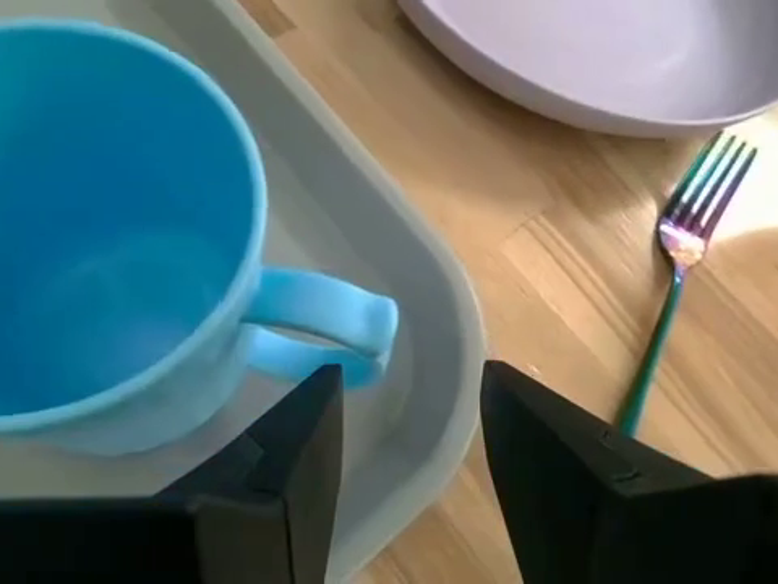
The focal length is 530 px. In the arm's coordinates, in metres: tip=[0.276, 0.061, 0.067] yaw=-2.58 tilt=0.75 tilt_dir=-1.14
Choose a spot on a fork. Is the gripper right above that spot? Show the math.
Fork: pixel (704, 192)
Where the gripper would land: (361, 434)
Error right in the image ≈ 0.167 m
Error up in the image ≈ 0.115 m
Image right, in the arm's axes = (cos(yaw), sin(yaw)) = (cos(-2.58), sin(-2.58)) = (-0.846, -0.533)
Image up, in the arm's axes = (-sin(yaw), cos(yaw)) = (0.533, -0.846)
Move = error right × image right + error up × image up = 0.167 × (-0.846, -0.533) + 0.115 × (0.533, -0.846) = (-0.080, -0.186) m
Goal = tip + move = (0.276, 0.061) + (-0.080, -0.186) = (0.196, -0.125) m
Length of the move = √((-0.080)² + (-0.186)²) = 0.202 m
Lined up (within 0.02 m)? 0.202 ≥ 0.02, so no
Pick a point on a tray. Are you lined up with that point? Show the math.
Tray: pixel (412, 414)
Where the gripper would land: (361, 434)
Error right in the image ≈ 0.018 m
Error up in the image ≈ 0.006 m
Image right, in the arm's axes = (cos(yaw), sin(yaw)) = (cos(-2.58), sin(-2.58)) = (-0.846, -0.533)
Image up, in the arm's axes = (-sin(yaw), cos(yaw)) = (0.533, -0.846)
Move = error right × image right + error up × image up = 0.018 × (-0.846, -0.533) + 0.006 × (0.533, -0.846) = (-0.012, -0.015) m
Goal = tip + move = (0.276, 0.061) + (-0.012, -0.015) = (0.264, 0.046) m
Length of the move = √((-0.012)² + (-0.015)²) = 0.019 m
Lined up (within 0.02 m)? 0.019 < 0.02, so yes
